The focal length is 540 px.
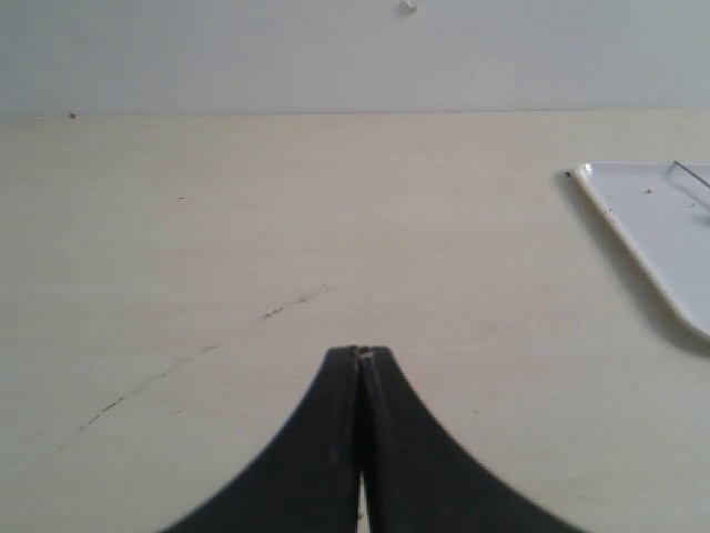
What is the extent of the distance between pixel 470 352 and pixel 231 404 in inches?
6.07

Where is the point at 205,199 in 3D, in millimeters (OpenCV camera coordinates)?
(-135, -39, 502)

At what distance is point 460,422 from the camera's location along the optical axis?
0.313 metres

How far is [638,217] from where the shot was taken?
0.499 meters

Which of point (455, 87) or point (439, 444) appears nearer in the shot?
point (439, 444)

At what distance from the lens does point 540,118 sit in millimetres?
690

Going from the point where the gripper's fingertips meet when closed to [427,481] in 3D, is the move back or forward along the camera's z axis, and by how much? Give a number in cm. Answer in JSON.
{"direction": "back", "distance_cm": 5.1}

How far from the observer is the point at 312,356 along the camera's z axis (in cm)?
34.9

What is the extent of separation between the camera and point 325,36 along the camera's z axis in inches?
24.40

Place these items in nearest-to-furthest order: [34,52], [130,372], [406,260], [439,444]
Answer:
[439,444] → [130,372] → [406,260] → [34,52]

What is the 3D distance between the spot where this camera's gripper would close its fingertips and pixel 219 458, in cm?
20.2

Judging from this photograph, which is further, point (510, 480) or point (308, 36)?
point (308, 36)

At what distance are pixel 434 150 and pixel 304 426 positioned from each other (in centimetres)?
54.5

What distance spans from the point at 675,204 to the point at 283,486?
1.815ft

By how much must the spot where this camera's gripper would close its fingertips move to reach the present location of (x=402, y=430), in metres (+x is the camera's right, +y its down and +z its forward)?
(0.006, -0.004, -0.037)

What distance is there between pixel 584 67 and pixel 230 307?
0.542 meters

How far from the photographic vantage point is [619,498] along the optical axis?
279 mm

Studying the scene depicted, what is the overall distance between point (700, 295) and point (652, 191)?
16.0 centimetres

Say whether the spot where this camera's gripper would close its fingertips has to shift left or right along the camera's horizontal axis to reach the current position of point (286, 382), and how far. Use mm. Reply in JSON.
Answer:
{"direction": "left", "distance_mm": 42}

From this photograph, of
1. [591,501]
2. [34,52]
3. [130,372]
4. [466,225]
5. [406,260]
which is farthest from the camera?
[34,52]

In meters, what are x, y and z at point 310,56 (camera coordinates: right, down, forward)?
(-0.049, -0.214, 0.632)

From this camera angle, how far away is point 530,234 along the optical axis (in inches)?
18.59

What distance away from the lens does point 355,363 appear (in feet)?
0.348

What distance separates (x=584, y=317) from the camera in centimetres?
38.9

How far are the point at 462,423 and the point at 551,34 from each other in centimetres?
51.4

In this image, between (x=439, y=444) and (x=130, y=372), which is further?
(x=130, y=372)

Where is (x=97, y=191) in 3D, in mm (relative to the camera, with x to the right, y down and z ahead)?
(-235, -46, 507)
